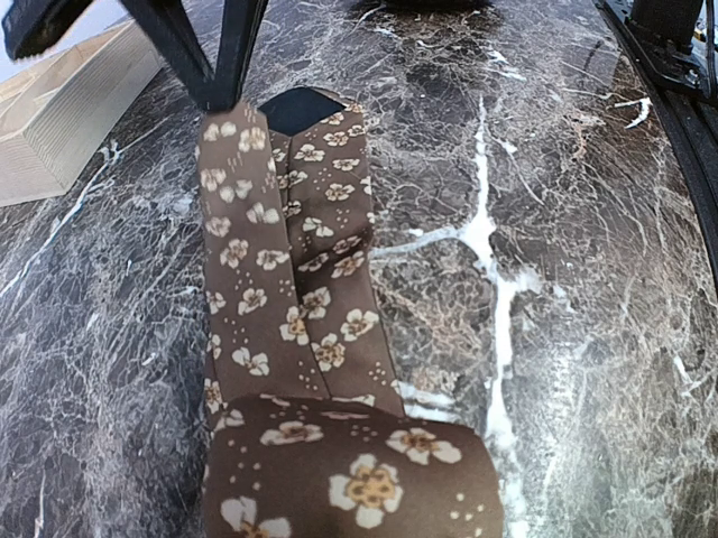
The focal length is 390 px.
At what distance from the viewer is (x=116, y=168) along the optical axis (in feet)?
0.658

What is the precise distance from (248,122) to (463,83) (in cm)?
13.0

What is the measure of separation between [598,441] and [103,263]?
0.211 meters

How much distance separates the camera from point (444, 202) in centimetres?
15.1

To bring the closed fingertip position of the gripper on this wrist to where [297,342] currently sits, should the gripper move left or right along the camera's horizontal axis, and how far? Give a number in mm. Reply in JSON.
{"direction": "left", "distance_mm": 18}

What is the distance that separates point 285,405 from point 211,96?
0.127 meters

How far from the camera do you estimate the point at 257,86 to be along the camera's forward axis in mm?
226

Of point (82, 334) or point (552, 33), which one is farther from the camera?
point (552, 33)

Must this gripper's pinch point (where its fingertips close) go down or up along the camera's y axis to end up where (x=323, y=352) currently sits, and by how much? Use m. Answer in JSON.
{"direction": "up", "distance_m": 0.029}

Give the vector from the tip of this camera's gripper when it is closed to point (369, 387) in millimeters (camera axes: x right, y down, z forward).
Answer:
(3, -20, 17)

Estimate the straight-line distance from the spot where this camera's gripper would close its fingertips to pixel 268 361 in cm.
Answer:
4.3

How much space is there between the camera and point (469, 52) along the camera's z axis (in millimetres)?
225

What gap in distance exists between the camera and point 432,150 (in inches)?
6.67

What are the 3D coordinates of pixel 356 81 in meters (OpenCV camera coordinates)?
(0.004, -0.114, 0.213)

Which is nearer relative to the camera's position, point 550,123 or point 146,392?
point 146,392

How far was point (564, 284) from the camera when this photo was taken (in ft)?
0.407

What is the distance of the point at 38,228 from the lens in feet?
0.601

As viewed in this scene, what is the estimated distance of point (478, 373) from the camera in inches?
4.39

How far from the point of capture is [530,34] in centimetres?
24.1

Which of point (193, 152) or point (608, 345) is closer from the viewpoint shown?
point (608, 345)

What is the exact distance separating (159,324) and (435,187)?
4.89 inches

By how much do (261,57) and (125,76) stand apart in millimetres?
109

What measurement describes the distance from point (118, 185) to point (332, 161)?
0.128 m

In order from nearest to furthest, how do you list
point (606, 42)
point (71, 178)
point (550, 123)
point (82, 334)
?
point (82, 334)
point (550, 123)
point (71, 178)
point (606, 42)

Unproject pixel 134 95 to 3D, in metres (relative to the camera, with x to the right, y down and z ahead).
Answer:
(-0.171, -0.139, 0.251)

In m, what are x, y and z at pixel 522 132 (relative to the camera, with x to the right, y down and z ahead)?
(0.087, -0.069, 0.172)

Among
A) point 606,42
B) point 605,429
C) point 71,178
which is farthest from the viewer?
point 606,42
